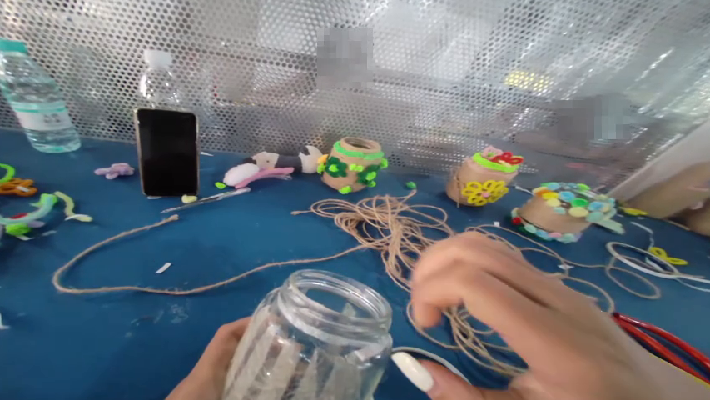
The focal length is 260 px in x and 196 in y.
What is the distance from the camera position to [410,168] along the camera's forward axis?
689mm

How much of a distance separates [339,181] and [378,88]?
1228 millimetres

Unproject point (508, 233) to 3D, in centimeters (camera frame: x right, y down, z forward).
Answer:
(26.1, 7.6, 51.7)

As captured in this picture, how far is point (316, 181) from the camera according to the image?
52.2 cm

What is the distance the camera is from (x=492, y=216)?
582 mm

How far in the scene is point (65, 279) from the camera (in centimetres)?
21.5

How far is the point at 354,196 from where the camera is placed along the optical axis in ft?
1.711

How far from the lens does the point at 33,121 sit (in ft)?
1.068

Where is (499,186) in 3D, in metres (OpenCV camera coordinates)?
(0.260, -0.036, 0.540)

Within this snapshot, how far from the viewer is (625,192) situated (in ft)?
2.766

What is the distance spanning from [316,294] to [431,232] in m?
0.289

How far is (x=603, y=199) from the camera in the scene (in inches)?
19.50

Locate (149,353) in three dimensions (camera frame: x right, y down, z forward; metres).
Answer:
(-0.162, 0.161, 0.193)

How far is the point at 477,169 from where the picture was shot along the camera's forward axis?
1.781 feet
